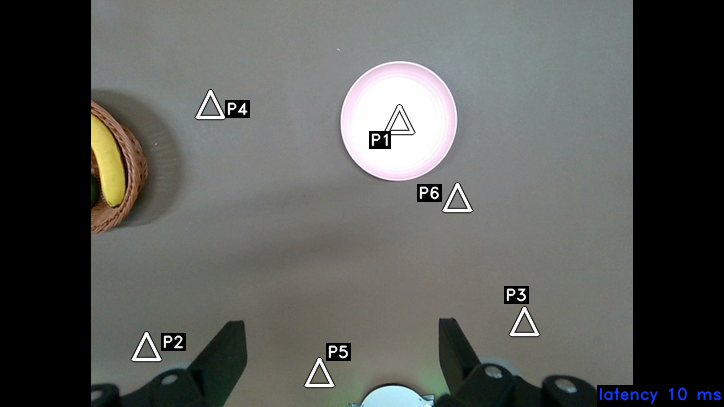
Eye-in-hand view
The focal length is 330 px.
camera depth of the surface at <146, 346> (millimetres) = 699
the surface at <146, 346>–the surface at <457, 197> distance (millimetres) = 721
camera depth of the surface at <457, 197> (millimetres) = 603
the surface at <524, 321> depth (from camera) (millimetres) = 656
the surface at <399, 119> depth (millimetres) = 569
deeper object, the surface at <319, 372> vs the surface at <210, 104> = surface at <319, 372>
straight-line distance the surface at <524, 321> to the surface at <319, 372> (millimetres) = 439
